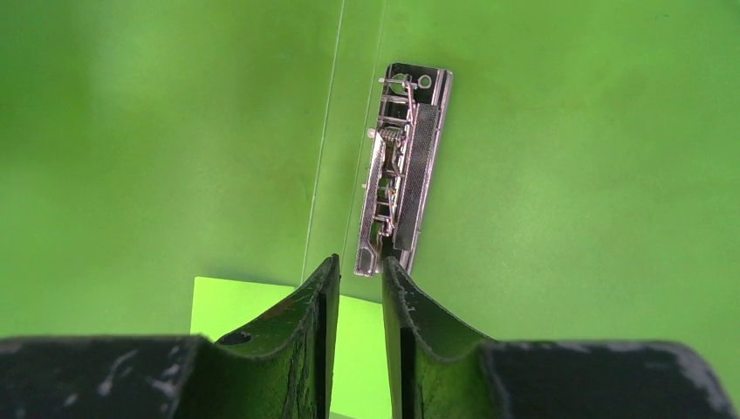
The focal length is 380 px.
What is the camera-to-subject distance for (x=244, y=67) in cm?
17.5

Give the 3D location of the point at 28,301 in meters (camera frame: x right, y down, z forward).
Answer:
(-0.188, 0.049, 0.204)

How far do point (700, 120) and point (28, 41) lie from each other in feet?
1.036

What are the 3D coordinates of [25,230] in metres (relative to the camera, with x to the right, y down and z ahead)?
(-0.181, 0.010, 0.196)

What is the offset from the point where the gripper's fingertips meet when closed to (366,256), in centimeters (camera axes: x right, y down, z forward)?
(0.2, 0.2, 4.2)

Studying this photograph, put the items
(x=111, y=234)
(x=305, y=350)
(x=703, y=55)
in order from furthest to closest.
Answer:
(x=111, y=234), (x=703, y=55), (x=305, y=350)

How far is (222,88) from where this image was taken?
0.581 ft

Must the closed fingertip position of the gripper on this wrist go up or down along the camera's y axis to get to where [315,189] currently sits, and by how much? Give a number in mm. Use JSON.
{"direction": "up", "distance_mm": 31}

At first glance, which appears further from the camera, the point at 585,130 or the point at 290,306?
the point at 585,130

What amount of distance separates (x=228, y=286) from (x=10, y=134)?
0.425 feet

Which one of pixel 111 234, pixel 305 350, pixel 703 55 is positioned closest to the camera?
pixel 305 350

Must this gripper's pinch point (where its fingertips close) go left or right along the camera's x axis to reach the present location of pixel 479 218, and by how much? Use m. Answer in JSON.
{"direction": "right", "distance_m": 0.058}

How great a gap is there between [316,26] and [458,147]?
0.086 meters

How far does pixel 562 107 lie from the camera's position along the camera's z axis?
17.4 cm

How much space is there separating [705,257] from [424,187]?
0.481ft

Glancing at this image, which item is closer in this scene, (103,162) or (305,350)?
(305,350)

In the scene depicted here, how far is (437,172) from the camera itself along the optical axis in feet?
0.599

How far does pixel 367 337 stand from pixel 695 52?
0.205 m

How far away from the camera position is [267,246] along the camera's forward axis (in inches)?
7.61

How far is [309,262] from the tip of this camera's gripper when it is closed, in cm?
5.4

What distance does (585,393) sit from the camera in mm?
31

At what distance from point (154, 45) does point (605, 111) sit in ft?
0.694

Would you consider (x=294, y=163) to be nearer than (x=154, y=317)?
Yes

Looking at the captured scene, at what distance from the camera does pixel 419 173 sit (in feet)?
0.595

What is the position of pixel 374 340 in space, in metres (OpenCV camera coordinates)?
(0.002, 0.070, 0.204)

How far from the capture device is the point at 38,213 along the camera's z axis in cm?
19.3

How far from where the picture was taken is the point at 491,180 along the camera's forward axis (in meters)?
0.182
